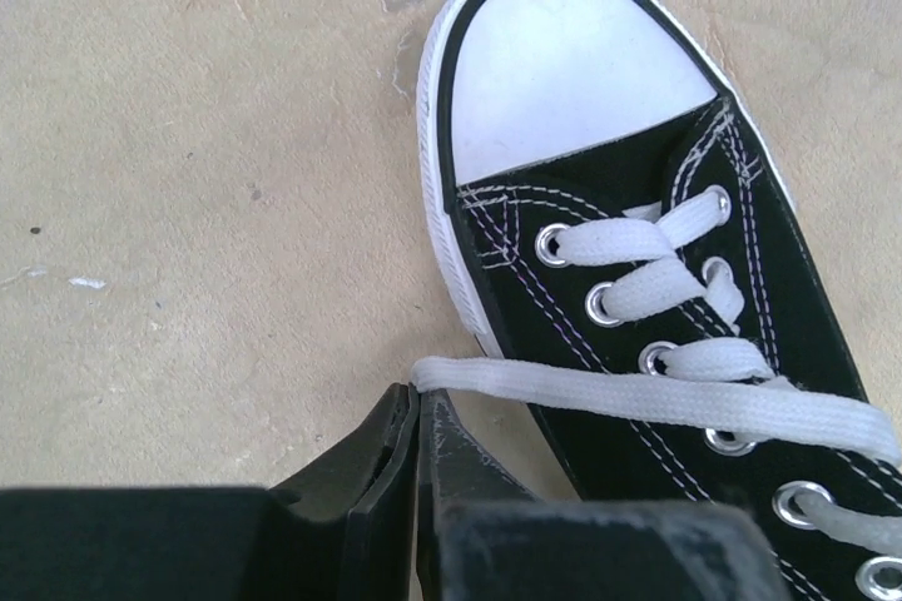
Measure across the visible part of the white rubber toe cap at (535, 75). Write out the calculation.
True size ≈ 5.6 cm
Endpoints: (452, 99), (670, 36)
Apparent size = √((670 − 452)² + (99 − 36)²) = 227 px
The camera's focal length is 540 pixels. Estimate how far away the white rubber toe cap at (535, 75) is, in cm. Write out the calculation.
Depth = focal length × true size / apparent size = 540 × 5.6 / 227 = 13.3 cm
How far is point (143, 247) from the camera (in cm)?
15.2
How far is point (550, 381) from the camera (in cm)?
11.6
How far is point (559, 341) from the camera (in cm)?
11.9
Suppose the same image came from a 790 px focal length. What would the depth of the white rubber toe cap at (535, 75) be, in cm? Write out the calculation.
Depth = focal length × true size / apparent size = 790 × 5.6 / 227 = 19.5 cm
